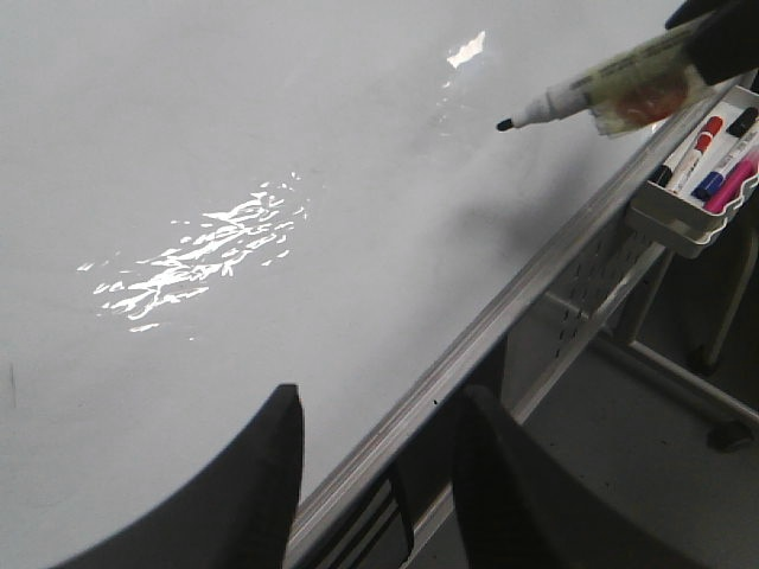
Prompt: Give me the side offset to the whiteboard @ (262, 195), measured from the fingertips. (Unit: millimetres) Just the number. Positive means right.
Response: -53

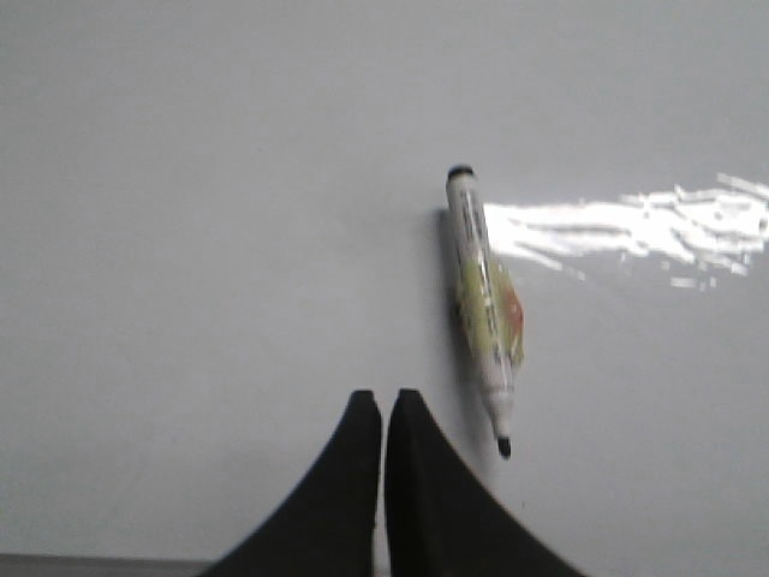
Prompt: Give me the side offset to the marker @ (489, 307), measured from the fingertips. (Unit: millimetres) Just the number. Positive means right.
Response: 48

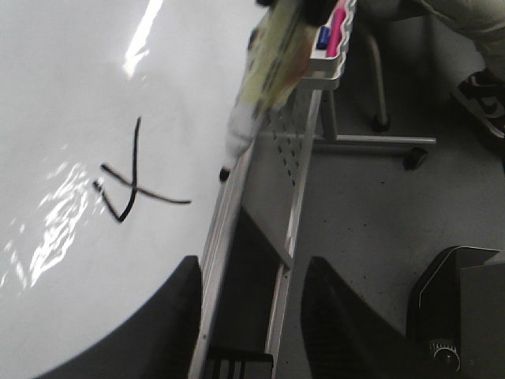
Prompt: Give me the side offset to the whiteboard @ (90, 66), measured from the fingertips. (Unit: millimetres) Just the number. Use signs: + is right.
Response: -109

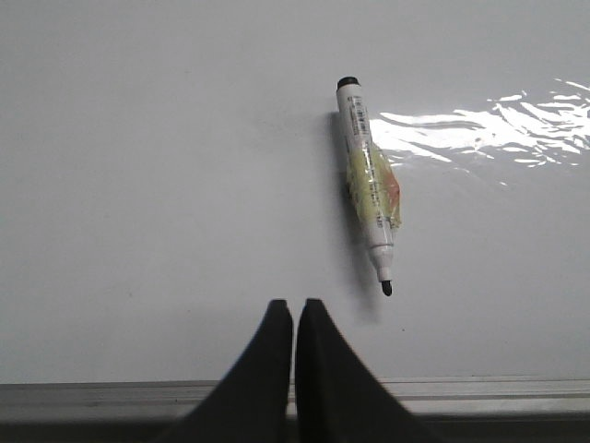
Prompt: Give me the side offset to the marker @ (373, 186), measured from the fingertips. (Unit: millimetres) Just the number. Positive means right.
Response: 45

